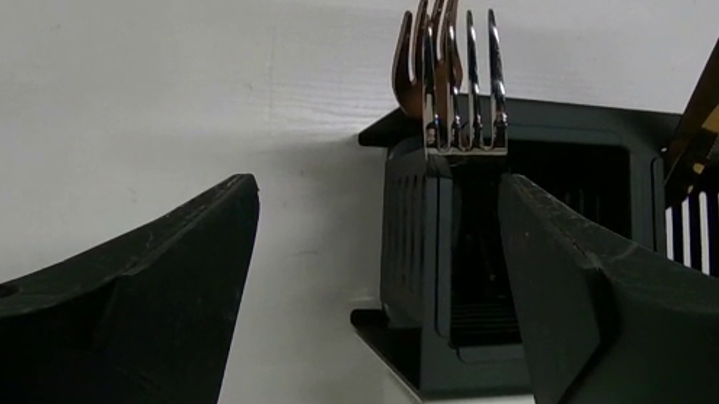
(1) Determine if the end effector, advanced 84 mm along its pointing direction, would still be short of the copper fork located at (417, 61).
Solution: Nope
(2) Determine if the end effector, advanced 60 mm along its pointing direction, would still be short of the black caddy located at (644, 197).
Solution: Nope
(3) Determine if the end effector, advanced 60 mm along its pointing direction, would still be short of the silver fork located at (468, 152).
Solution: Nope
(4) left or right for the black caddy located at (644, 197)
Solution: right
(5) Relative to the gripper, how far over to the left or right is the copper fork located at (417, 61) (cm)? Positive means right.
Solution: 1.2
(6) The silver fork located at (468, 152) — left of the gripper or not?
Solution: Nope
